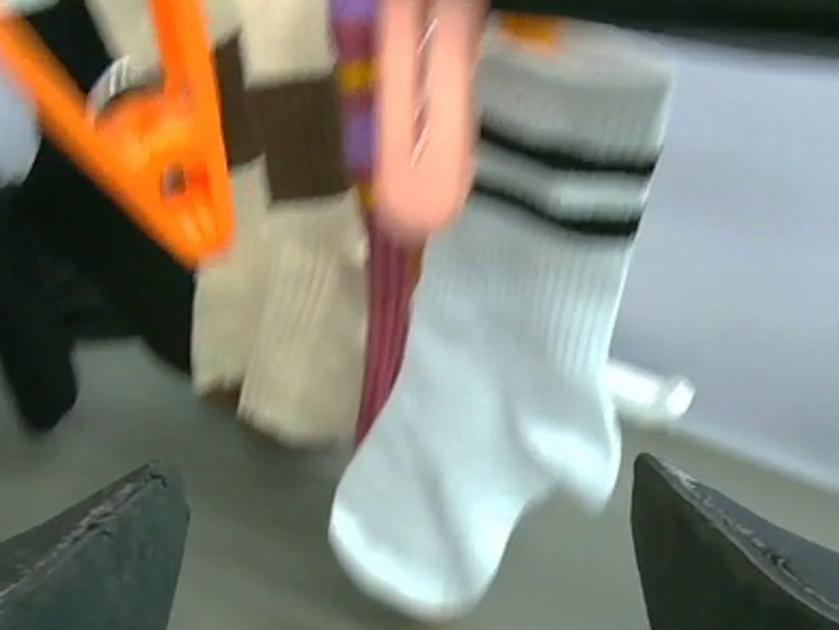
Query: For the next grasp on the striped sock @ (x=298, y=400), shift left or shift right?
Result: Hmm, left.
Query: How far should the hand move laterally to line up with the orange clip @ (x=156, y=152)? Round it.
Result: Should be 4 centimeters left.
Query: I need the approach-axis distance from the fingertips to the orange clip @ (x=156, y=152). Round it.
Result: 3 centimeters ahead.
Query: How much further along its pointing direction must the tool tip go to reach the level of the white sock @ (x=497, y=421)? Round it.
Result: 10 centimeters more.
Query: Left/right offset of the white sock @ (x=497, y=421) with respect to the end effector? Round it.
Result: 3 centimeters right or so.
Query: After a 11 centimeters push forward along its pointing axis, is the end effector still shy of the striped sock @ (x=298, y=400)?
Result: yes
